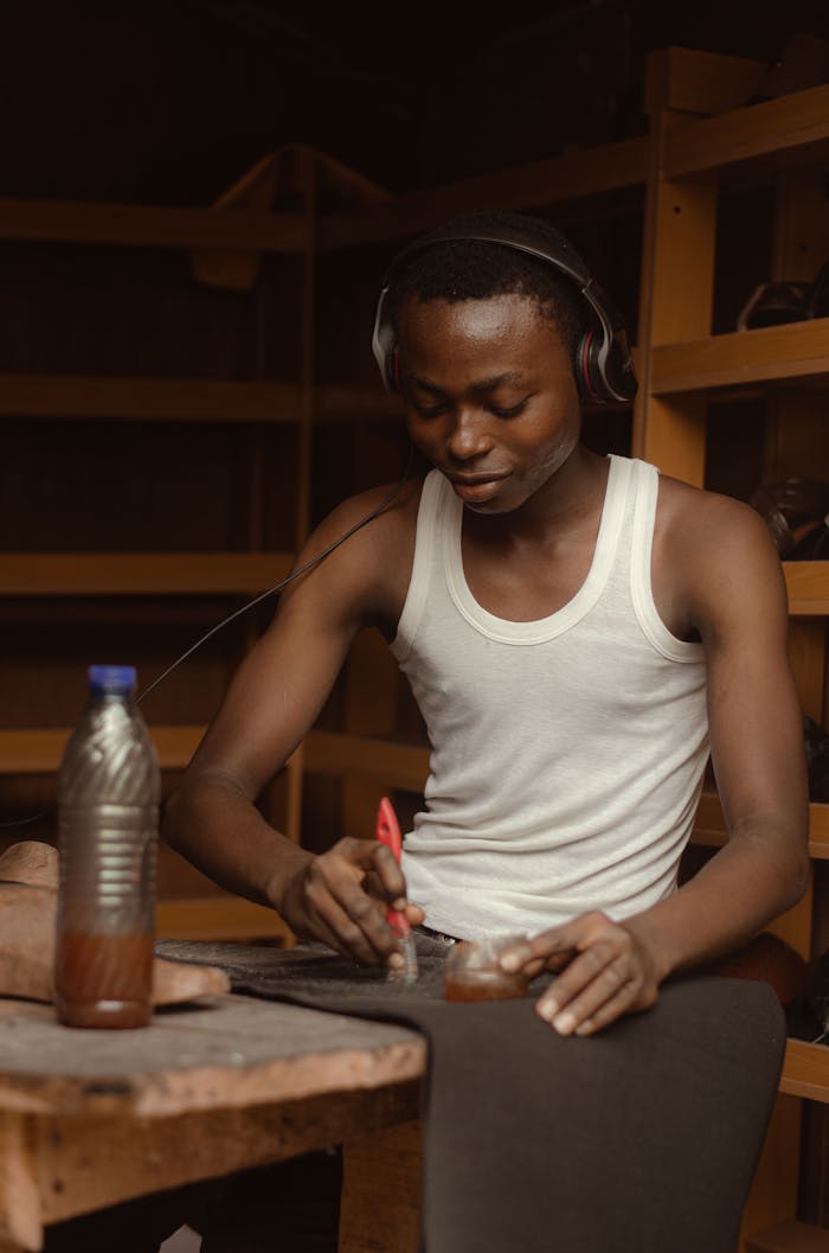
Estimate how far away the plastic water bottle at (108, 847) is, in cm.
124.7
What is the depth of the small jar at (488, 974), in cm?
138.8
